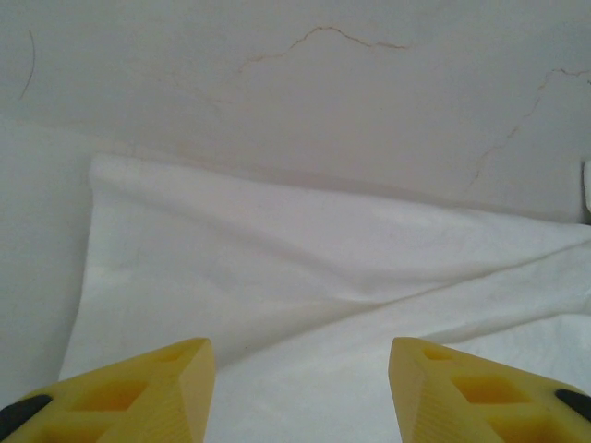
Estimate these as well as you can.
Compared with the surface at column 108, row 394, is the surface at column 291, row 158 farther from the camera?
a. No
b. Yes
b
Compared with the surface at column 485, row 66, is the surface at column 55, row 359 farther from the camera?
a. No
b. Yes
a
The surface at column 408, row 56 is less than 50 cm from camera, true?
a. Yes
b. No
a
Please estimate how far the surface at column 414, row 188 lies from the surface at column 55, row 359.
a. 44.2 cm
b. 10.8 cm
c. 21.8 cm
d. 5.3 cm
c
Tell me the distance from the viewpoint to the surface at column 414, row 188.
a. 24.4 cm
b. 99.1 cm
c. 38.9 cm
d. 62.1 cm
a
